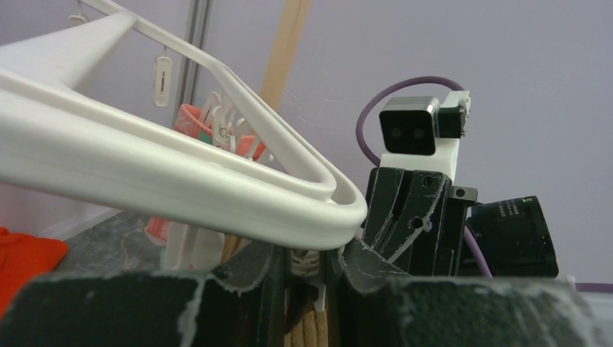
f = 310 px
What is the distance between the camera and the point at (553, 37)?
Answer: 445 millimetres
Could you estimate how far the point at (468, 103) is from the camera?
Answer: 248 millimetres
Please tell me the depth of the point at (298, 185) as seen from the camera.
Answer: 98 millimetres
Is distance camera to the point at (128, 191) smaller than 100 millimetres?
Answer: yes
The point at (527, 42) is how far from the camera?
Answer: 457 millimetres
